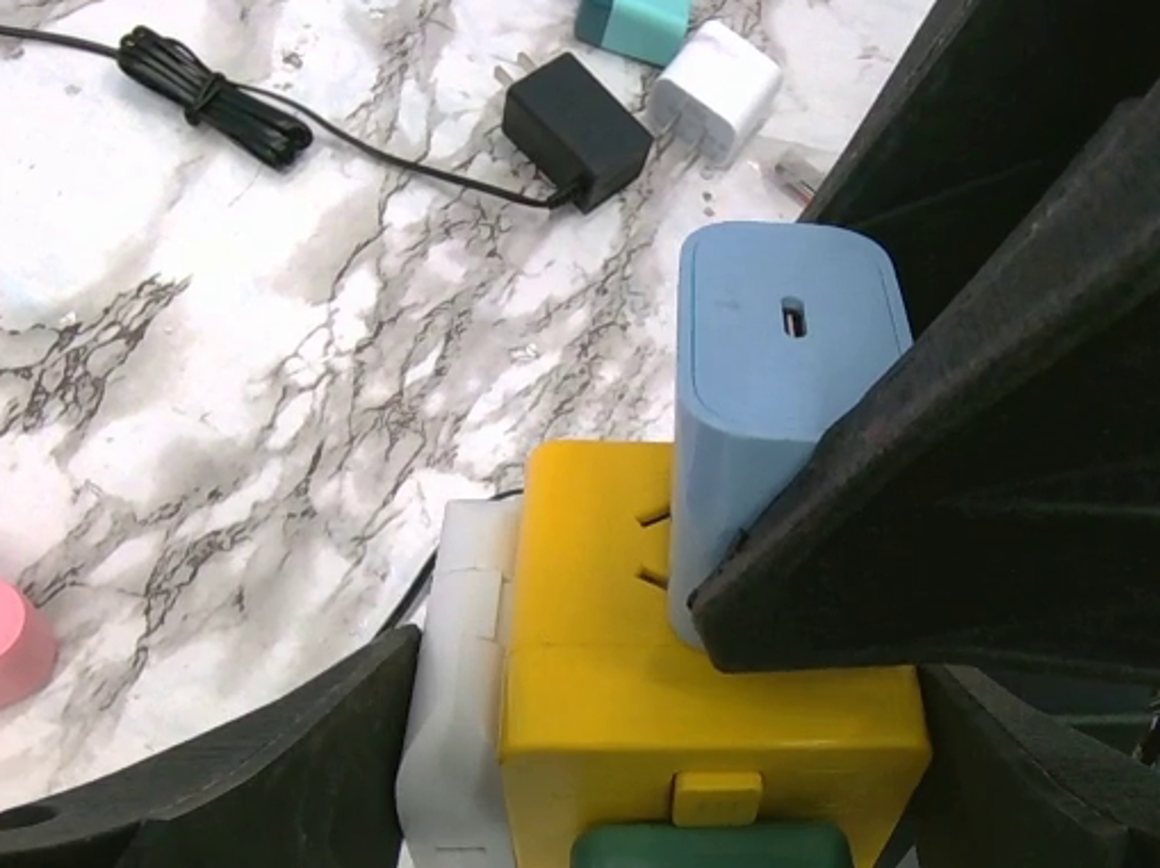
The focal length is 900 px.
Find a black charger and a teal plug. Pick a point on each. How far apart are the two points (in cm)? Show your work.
Black charger: at (566, 121), depth ≈ 33.8 cm
Teal plug: at (632, 19), depth ≈ 36.7 cm
Difference across the image ≈ 6.1 cm
Depth difference = 36.7 − 33.8 = 2.9 cm
Distance = √(difference across the image² + depth difference²) = √(6.1² + 2.9²) = 6.8 cm
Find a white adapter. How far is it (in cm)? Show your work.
Location: (712, 96)
Opposite edges: (682, 136), (752, 46)
Apparent span = √((752 − 682)² + (136 − 46)²) = 114 px
Real span ≈ 4.6 cm
Distance from the camera = focal length × real span / apparent span = 900 × 4.6 / 114 = 36.3 cm
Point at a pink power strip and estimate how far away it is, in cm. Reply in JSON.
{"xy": [7, 639], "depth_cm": 23.3}
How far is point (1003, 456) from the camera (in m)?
0.081
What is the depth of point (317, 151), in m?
0.332
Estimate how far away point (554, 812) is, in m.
0.121
